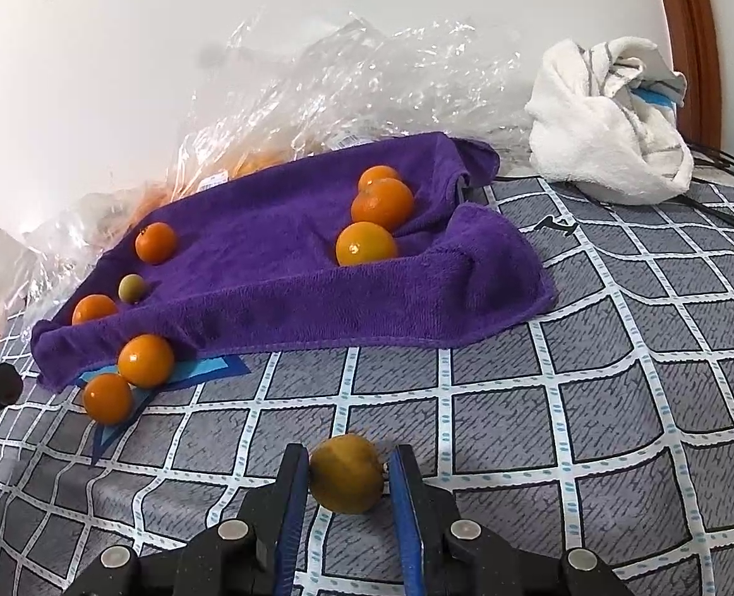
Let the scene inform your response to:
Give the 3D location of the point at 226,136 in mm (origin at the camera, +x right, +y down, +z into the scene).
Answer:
(-172, -210, 442)

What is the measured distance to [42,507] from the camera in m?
0.143

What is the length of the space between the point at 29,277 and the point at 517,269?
2.408 feet

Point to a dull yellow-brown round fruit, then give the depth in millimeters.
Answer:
[345,474], 108 millimeters

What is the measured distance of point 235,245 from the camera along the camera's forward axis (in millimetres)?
314

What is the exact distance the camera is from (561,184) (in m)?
0.261

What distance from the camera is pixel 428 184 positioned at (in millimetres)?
288

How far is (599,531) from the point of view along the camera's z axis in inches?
3.45

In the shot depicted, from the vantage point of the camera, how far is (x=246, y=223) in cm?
34.4

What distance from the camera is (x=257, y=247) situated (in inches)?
11.68

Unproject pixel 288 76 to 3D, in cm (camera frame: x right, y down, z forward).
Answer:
(-9.1, -27.7, 41.7)

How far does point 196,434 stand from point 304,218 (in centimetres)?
19.9

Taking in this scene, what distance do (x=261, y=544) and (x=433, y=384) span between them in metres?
0.102

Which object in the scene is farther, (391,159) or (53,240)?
(53,240)

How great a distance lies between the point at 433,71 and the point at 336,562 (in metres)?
0.438

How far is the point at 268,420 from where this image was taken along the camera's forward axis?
16.2 cm

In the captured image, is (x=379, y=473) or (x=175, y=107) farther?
(x=175, y=107)

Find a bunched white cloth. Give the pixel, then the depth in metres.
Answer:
(606, 117), 0.202 metres
